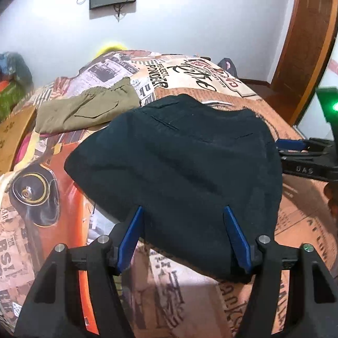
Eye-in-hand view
Need to know the nearer one: the surface at column 195, row 75 or the printed bedspread located at column 301, row 216.
A) the printed bedspread located at column 301, row 216
B) the surface at column 195, row 75
A) the printed bedspread located at column 301, row 216
does the surface at column 225, row 48 exceed 80 cm in distance from the camera
A) No
B) Yes
B) Yes
Please tell me the depth of the surface at column 156, row 228 as seen from the camera.
A) 12.3 cm
B) 57.7 cm
C) 20.5 cm
D) 34.4 cm
A) 12.3 cm
Between the surface at column 282, row 161 and the surface at column 239, row 59, what's closest to the camera?
A) the surface at column 282, row 161
B) the surface at column 239, row 59
A) the surface at column 282, row 161
please estimate depth for the surface at column 251, row 75
A) 172.1 cm
B) 540.9 cm
C) 305.1 cm
A) 172.1 cm
What's the 3D distance the surface at column 195, row 75 to the printed bedspread located at column 301, row 216?
A) 13.0 cm
B) 47.5 cm
C) 90.9 cm
D) 24.8 cm
B) 47.5 cm
Depth of the surface at column 203, row 300 from the viewer?
A) 5.7 cm
B) 9.4 cm
B) 9.4 cm
